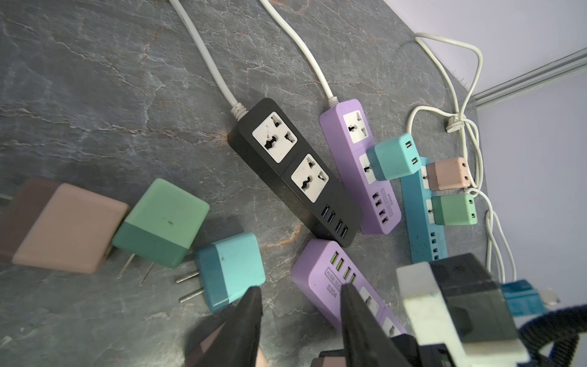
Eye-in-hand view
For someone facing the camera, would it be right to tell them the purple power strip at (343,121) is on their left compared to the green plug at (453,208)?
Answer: No.
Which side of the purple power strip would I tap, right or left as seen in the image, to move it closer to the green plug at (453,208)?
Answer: Left.
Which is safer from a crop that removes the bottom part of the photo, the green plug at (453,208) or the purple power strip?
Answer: The purple power strip.
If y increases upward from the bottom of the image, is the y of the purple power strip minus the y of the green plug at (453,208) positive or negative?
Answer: Positive.
